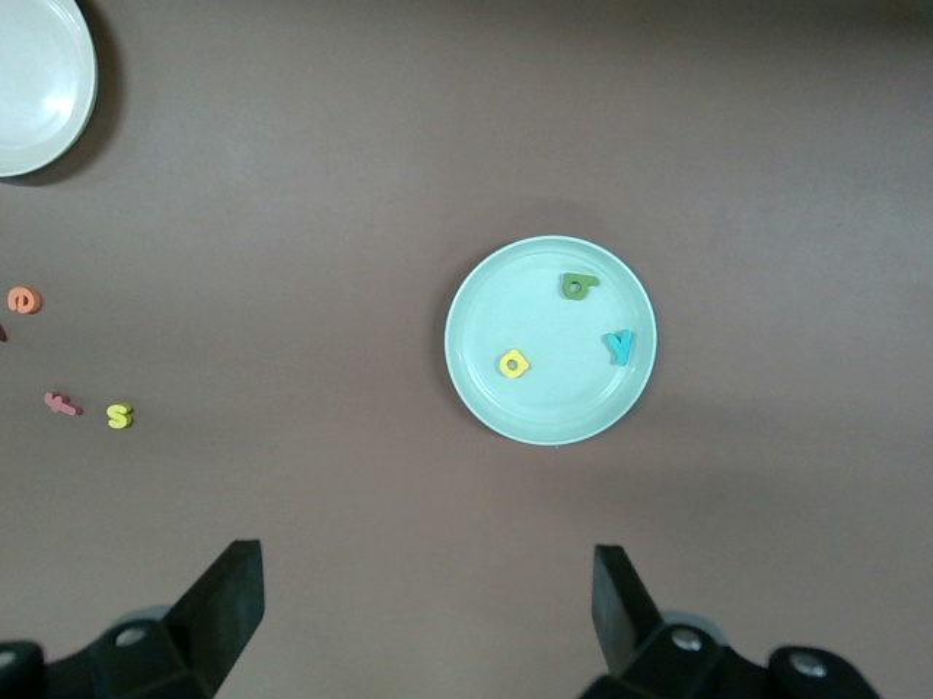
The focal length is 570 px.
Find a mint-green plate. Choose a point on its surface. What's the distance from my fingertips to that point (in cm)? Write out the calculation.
Where the fingertips would meet: at (433, 557), depth ≈ 16.4 cm
Mint-green plate: at (575, 392), depth ≈ 55.6 cm
Forward = object depth - fingertip depth = 55.6 - 16.4 = 39.2 cm
Right of the fingertips ≈ 11.4 cm
Down from the fingertips ≈ -2.0 cm
Total distance = sqrt(forward^2 + right^2 + down^2) = sqrt(39.2^2 + 11.4^2 + (-2.0)^2) = 40.9 cm
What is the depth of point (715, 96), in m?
0.52
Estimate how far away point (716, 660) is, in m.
0.10
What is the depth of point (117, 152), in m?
0.53
